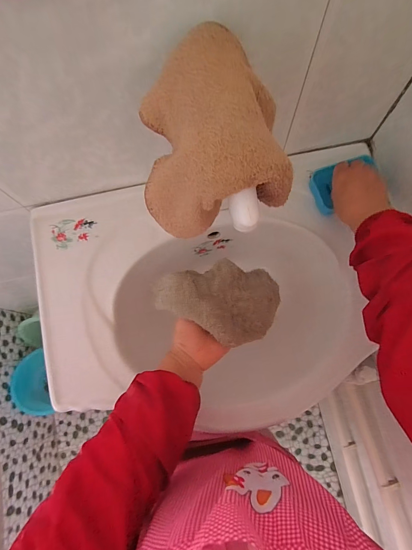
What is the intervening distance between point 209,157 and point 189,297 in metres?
0.210

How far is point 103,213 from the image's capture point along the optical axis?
51.1cm

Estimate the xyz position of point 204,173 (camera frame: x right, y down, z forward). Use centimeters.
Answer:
(-0.1, -7.4, 21.9)

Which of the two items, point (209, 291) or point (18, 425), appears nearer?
point (209, 291)

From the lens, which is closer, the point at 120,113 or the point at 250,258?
the point at 120,113

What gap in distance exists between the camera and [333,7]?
30.2 centimetres

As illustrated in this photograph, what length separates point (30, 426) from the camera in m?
1.062

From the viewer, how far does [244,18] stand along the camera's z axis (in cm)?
29.6

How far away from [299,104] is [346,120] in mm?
106

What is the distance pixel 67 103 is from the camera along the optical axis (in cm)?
34.7

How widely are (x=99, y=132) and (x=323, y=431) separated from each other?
1.263 meters

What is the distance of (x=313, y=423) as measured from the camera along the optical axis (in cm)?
115.0

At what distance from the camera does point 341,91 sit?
408 mm

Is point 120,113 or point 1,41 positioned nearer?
point 1,41

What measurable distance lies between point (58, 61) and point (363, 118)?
0.436 meters

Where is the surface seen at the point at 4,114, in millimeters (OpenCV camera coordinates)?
(-222, -177, 345)

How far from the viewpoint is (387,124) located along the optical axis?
476 mm

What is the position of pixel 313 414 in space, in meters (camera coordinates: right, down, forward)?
(0.441, 0.572, 1.154)

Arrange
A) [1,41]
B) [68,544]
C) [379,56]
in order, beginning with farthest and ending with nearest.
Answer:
[379,56], [1,41], [68,544]

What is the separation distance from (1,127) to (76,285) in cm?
22.9

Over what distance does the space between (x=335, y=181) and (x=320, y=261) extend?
0.137 m

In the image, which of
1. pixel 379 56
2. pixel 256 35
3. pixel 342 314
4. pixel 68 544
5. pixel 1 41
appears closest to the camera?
pixel 68 544

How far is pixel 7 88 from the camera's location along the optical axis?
0.320 meters
